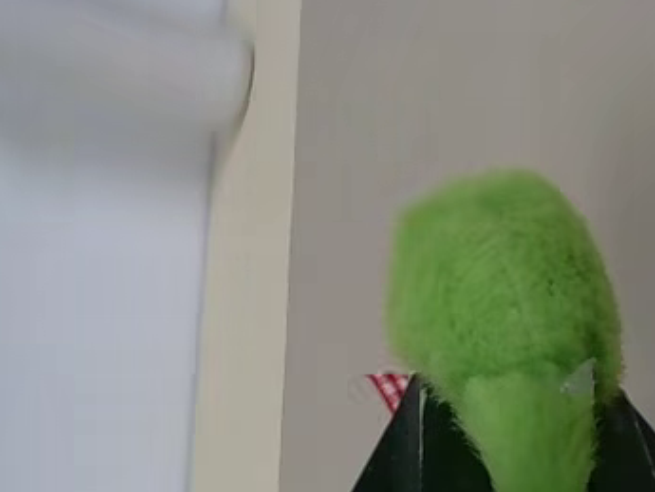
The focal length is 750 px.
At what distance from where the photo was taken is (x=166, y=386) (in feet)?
2.119

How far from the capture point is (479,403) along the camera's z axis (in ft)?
0.219

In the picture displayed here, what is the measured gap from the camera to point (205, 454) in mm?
606

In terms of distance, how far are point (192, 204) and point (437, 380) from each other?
24.56 inches

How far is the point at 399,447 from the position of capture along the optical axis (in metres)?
0.068

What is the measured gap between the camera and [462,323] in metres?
0.071

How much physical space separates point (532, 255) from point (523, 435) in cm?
1.8

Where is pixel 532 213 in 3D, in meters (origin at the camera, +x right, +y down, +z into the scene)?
(0.021, -0.003, 0.074)

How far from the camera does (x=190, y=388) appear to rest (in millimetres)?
651

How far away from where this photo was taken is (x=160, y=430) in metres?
0.637

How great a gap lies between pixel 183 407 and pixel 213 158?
0.724ft

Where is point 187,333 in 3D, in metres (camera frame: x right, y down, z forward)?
(-0.118, 0.076, 0.659)

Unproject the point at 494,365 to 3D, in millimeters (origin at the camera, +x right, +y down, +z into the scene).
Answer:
(16, 11, 68)

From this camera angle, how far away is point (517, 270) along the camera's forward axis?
0.071 metres

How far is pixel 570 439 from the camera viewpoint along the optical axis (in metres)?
0.063
